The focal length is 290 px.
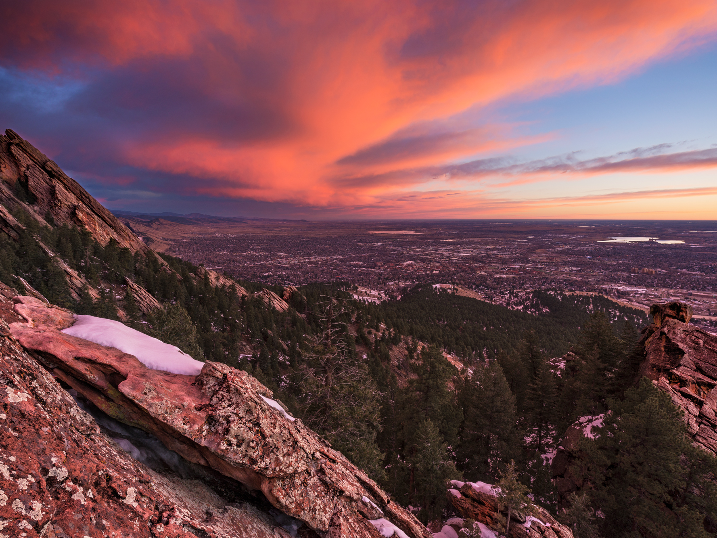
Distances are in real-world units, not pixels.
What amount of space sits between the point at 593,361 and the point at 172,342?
36205 mm

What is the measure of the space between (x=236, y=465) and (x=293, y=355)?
50.9 meters

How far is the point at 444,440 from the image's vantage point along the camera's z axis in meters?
24.8

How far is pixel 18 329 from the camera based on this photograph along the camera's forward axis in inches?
287

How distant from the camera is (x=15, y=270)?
33.4 meters

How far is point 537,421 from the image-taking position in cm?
2840

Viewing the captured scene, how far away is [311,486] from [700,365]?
1098 inches

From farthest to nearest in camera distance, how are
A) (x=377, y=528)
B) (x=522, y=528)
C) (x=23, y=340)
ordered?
(x=522, y=528), (x=377, y=528), (x=23, y=340)

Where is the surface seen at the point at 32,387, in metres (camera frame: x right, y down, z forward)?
(-6.02, 2.21, 5.57)

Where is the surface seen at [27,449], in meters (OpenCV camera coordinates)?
(-4.96, 2.73, 4.52)

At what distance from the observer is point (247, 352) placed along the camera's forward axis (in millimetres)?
54981

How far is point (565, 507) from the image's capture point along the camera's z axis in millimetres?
19470

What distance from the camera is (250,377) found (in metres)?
10.0

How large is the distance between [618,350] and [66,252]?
222ft

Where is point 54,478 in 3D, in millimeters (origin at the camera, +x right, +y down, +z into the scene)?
(-4615, 3201, 4574)

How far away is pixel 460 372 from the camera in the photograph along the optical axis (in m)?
60.1

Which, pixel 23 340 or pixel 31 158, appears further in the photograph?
pixel 31 158

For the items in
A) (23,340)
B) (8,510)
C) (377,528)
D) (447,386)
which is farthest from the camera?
(447,386)

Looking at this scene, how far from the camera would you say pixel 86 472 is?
5057 millimetres

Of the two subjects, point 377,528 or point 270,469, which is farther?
point 377,528

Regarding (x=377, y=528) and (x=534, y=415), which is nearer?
(x=377, y=528)

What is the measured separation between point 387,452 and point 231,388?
26546 millimetres

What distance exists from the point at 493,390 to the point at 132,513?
25.0m
